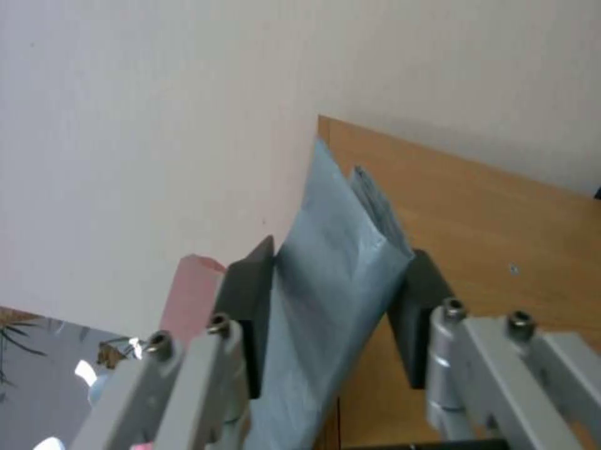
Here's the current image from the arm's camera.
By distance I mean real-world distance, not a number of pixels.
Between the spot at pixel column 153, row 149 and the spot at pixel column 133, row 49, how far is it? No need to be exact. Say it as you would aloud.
One hundred five millimetres.
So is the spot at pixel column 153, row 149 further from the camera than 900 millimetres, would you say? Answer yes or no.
No.
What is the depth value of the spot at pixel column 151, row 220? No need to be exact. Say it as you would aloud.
Five hundred six millimetres.
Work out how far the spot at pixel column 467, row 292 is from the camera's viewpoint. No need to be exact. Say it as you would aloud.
Two hundred thirteen millimetres.
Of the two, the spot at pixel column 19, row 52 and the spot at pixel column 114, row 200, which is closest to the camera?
The spot at pixel column 19, row 52.
